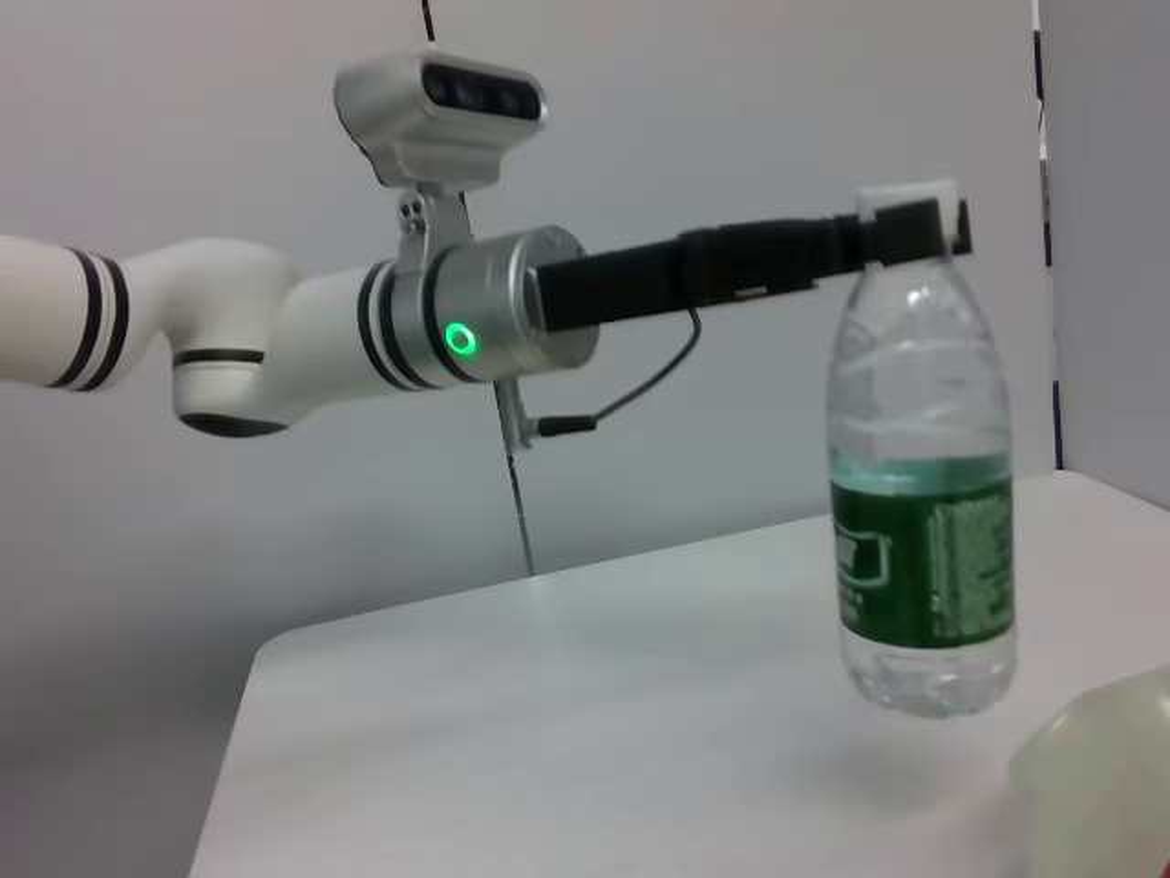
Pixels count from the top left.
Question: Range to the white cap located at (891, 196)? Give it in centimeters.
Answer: Roughly 36.2 centimeters.

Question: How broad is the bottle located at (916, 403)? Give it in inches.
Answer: Roughly 2.3 inches.

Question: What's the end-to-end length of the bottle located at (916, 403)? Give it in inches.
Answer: Roughly 7.1 inches.

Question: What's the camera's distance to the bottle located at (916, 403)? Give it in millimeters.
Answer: Roughly 365 millimeters.

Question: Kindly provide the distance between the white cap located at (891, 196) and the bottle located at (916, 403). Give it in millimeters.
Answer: Roughly 68 millimeters.

